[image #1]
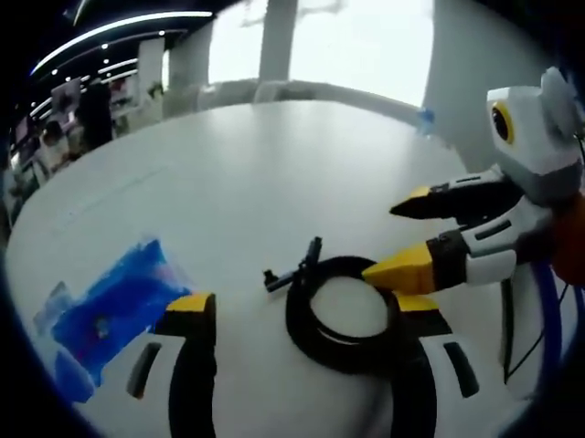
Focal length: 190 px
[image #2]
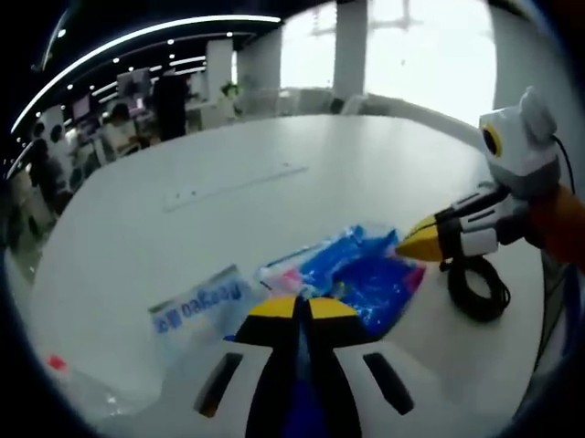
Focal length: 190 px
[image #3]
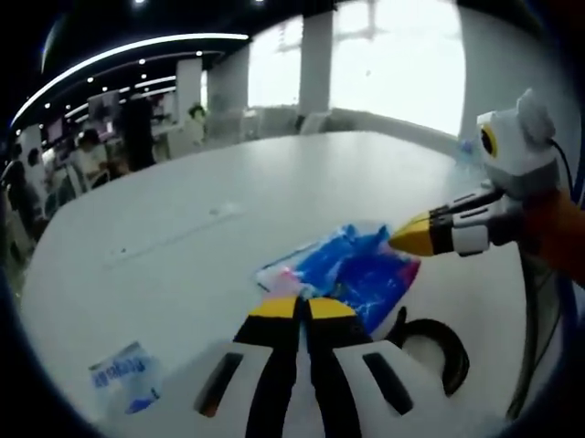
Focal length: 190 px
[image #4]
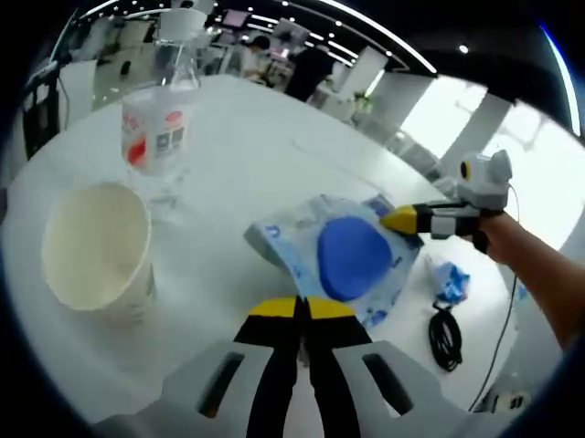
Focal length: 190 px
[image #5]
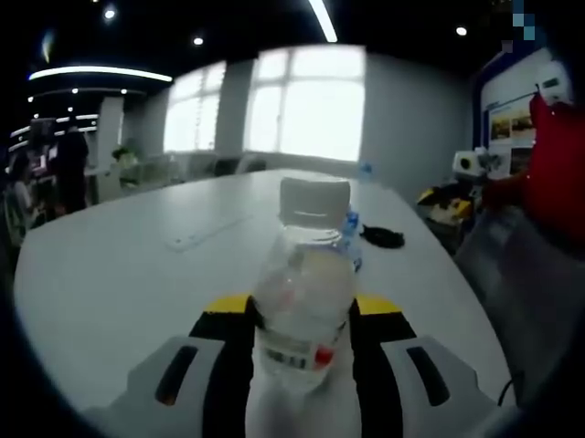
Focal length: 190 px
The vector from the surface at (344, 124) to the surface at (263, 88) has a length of one hundred thirty-seven centimetres.
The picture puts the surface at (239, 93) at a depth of two hundred sixty centimetres.
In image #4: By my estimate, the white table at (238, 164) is twenty-seven centimetres from the camera.
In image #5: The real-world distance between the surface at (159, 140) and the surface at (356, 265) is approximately five hundred one centimetres.
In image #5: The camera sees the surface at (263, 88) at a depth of two hundred forty-nine centimetres.
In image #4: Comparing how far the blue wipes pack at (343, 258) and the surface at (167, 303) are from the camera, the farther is the blue wipes pack at (343, 258).
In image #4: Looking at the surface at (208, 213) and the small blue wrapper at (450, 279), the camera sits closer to the surface at (208, 213).
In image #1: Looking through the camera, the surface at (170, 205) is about twenty-one centimetres away.
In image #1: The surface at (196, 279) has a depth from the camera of fourteen centimetres.
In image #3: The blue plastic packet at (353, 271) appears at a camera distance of fifteen centimetres.
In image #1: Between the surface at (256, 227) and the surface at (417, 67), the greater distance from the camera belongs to the surface at (417, 67).
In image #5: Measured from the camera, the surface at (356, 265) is thirty-three centimetres away.
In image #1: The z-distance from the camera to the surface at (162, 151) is thirty-seven centimetres.
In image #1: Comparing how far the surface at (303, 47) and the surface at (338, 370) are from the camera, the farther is the surface at (303, 47).
